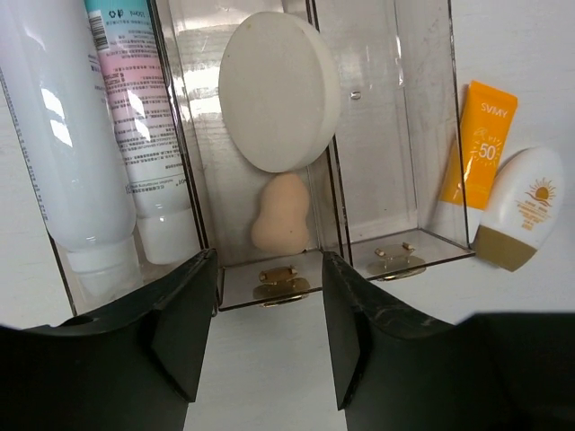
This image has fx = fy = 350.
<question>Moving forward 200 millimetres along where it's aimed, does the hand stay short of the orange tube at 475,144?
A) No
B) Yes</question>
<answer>A</answer>
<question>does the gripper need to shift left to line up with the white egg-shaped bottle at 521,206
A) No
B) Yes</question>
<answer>A</answer>
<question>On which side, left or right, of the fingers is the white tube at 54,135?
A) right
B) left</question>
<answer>B</answer>
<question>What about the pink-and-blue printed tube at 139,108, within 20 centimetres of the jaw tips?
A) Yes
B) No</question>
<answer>A</answer>
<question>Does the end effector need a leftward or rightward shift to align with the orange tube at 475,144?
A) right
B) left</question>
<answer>A</answer>
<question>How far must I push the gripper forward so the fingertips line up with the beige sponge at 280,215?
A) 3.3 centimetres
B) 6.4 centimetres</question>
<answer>B</answer>
